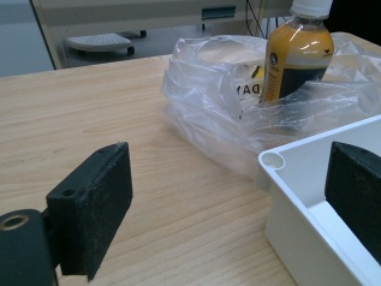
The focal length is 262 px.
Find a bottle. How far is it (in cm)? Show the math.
Location: (298, 57)
Opposite edges: (267, 46), (333, 54)
Apparent size = √((333 - 267)² + (54 - 46)²) = 66 px
Physical size ≈ 5.6 cm
Distance = focal length × physical size / apparent size = 262 × 5.6 / 66 = 22.2 cm
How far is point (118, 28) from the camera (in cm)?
133.4
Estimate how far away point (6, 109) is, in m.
0.347
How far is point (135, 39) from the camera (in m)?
2.084
